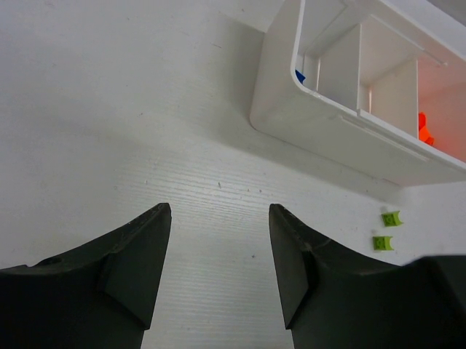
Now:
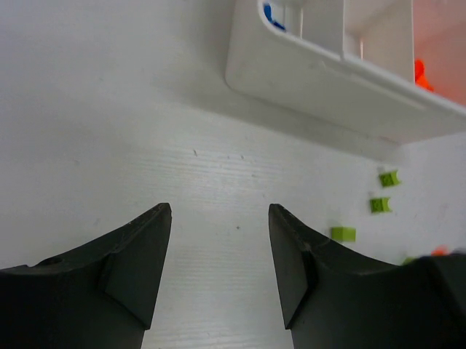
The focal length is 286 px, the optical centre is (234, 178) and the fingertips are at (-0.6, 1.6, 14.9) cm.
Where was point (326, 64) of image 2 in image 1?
[344, 117]
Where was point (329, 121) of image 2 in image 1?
[339, 162]
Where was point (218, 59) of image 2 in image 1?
[242, 101]
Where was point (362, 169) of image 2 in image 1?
[366, 208]
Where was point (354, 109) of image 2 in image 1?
[364, 155]
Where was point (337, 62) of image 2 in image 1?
[353, 117]
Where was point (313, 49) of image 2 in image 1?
[334, 105]
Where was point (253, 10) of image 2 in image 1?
[285, 67]
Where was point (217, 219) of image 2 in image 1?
[234, 247]
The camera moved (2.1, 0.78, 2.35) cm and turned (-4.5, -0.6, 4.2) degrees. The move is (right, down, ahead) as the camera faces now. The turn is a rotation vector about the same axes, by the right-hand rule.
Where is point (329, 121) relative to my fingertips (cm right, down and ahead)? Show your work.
In image 1: (339, 162)
Lens distortion: small
Without the rotation = (339, 162) rotated by (4.5, 0.6, -4.2) degrees = (341, 131)
Disparity in x = 341 - 329 = 12 px
Pixels from centre = 341 - 234 = 107 px
Depth = (focal length · move right - pixels from centre · move ahead) / disparity = (286 · 2.1 - 107 · 2.35) / 12 = (600.6 - 251.45) / 12 = 349.15 / 12 = 29.1 cm
Right of the camera = (x - centre x) · depth / focal length = (329 - 234) · 29.1 / 286 = 9.7 cm
Down from the camera = (y - centre y) · depth / focal length = (121 - 178) · 29.1 / 286 = -5.8 cm
From the fingertips = (right, down, depth) - fingertips = (9.7, -5.8, 29.1) - (-0.6, 1.6, 14.9) = (10.3, -7.4, 14.2) cm
Would closing now pinch that exact spot? no
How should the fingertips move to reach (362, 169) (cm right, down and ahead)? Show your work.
In image 1: (366, 208)
Lens distortion: small
Without the rotation = (366, 208) rotated by (4.5, 0.6, -4.2) degrees = (370, 176)
Disparity in x = 370 - 362 = 8 px, too small to triangulate
Depth ≈ 31.3 cm
Right of the camera = (x - centre x) · depth / focal length = (362 - 234) · 31.3 / 286 = 14.0 cm
Down from the camera = (y - centre y) · depth / focal length = (169 - 178) · 31.3 / 286 = -1.0 cm
From the fingertips = (right, down, depth) - fingertips = (14.0, -1.0, 31.3) - (-0.6, 1.6, 14.9) = (14.6, -2.6, 16.4) cm
Would closing now pinch that exact spot? no
